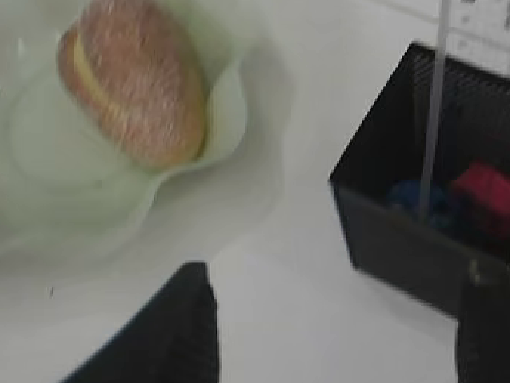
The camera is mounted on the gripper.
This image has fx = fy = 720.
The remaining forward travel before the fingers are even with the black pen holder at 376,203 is 126 millimetres.
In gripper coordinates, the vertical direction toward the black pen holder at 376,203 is down.
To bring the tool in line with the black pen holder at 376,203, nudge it right.
